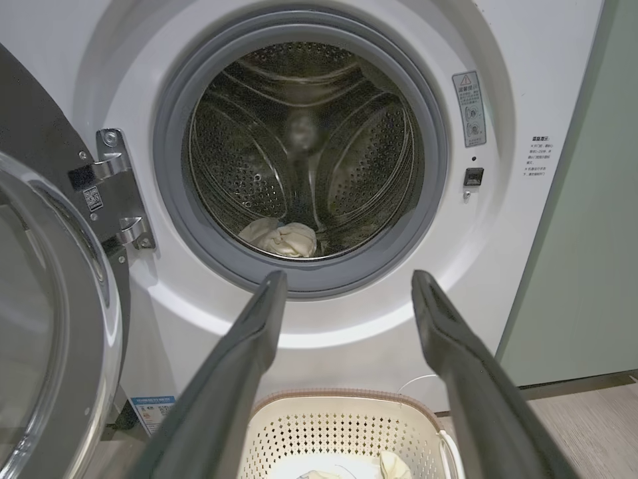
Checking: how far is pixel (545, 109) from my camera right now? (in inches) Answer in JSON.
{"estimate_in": 12.2}
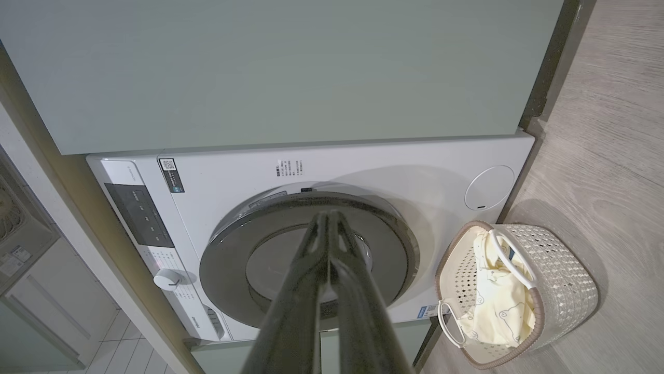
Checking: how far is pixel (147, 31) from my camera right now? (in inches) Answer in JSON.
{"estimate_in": 12.4}
